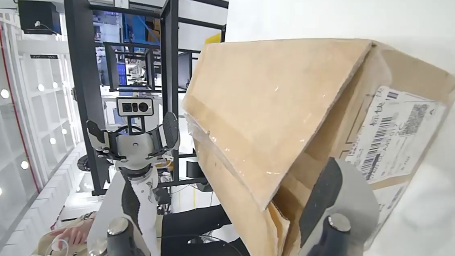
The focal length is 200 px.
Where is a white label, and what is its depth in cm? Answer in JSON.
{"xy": [400, 123], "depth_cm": 15.1}
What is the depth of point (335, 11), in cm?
29.0
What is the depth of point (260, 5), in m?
0.480
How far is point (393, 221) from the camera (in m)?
0.236
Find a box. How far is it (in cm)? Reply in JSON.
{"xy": [271, 108], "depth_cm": 17.3}
